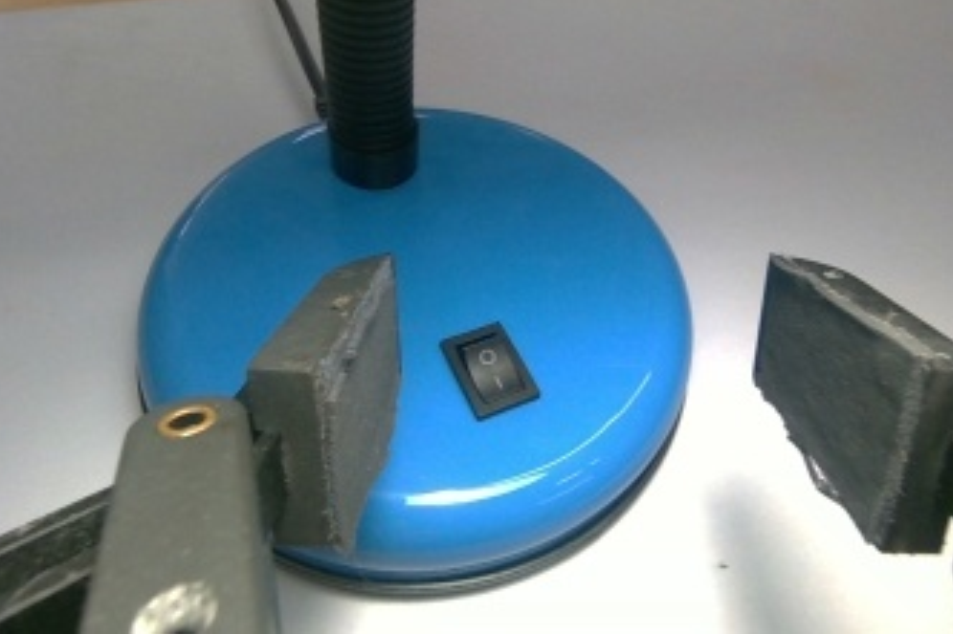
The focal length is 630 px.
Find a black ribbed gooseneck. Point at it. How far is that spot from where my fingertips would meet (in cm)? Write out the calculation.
Where the fingertips would meet: at (572, 301), depth ≈ 11.2 cm
Black ribbed gooseneck: at (357, 55), depth ≈ 14.3 cm
Forward = object depth - fingertip depth = 14.3 - 11.2 = 3.1 cm
Right of the fingertips ≈ -4.7 cm
Down from the fingertips ≈ -5.6 cm
Distance = √(forward² + right² + down²) = √(3.1² + (-4.7)² + (-5.6)²) = 7.9 cm
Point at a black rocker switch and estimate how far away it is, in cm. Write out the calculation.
Pixel: (492, 377)
Edge pixels: (471, 333), (507, 405)
Size in pixels = √((507 - 471)² + (405 - 333)²) = 80 px
Actual size ≈ 1.8 cm
Distance from the camera = focal length × actual size / size in pixels = 630 × 1.8 / 80 = 14.2 cm
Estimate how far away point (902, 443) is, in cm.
7.2
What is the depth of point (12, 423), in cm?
14.2
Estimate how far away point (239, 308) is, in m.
0.14
